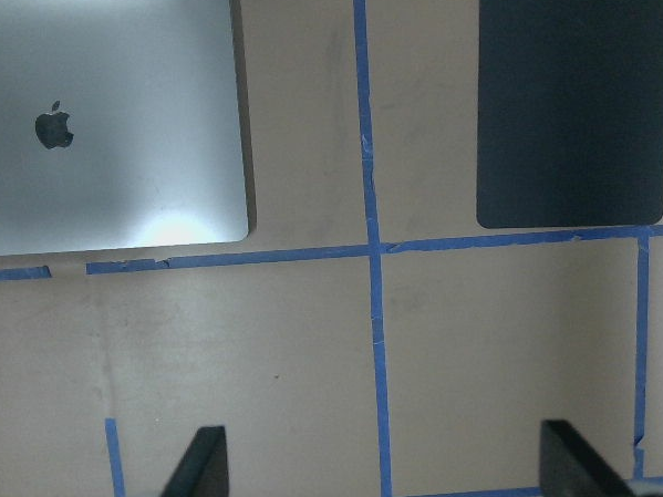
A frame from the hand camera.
The spot at pixel x=526, y=236 lies at roughly 44.5 cm from the camera.
From the lens, the spot at pixel x=131, y=2 is about 41.5 cm away.
The depth of the spot at pixel x=401, y=309 is 45.5 cm.
The camera is separated from the spot at pixel x=353, y=105 by 43.1 cm.
Looking through the camera, the spot at pixel x=106, y=252 is about 44.8 cm away.
